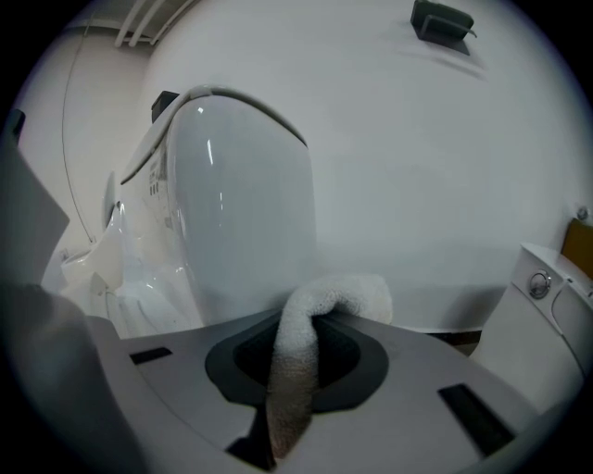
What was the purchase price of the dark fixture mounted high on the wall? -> The purchase price of the fixture cannot be determined from the photo.
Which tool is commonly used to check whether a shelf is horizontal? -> A spirit level
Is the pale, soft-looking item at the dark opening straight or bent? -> It is bent over in a curve.
Depth to the spot at (300,326), please. -> 0.082 metres
From the spot at (404,288), how far is the cloth at (319,311)? -> 0.420 metres
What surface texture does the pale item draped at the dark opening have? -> A fuzzy, towel-like texture
Work out how far the cloth at (319,311) is from the camera's viewpoint. -> 0.089 metres
